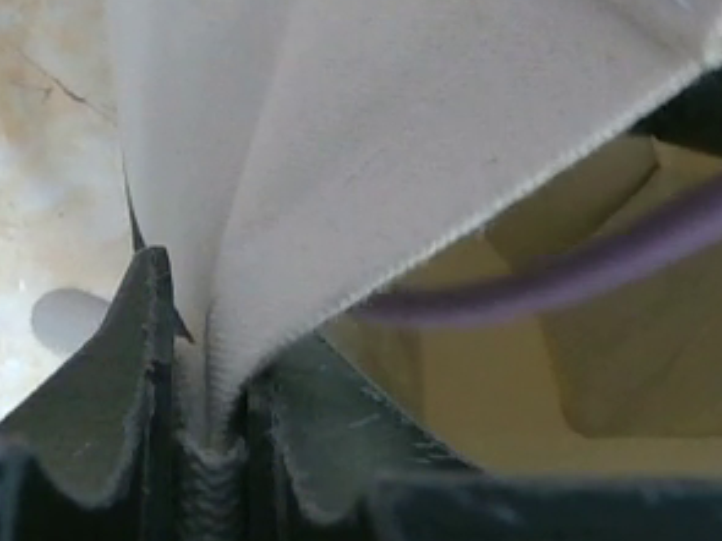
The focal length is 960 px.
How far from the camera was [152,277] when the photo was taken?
13.4 cm

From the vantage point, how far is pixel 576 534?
0.035 metres

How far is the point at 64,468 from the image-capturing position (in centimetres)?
7.3

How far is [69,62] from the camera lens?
1.117 ft

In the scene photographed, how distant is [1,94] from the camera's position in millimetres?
333

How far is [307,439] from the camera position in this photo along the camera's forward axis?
85mm

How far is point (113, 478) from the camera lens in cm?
7.1

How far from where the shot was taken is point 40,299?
36.4cm

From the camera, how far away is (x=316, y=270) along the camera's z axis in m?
0.107

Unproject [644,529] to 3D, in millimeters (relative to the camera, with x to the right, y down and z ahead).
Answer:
(9, 9, 35)

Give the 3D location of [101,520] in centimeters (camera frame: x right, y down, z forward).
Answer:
(-1.5, 1.5, 5.6)
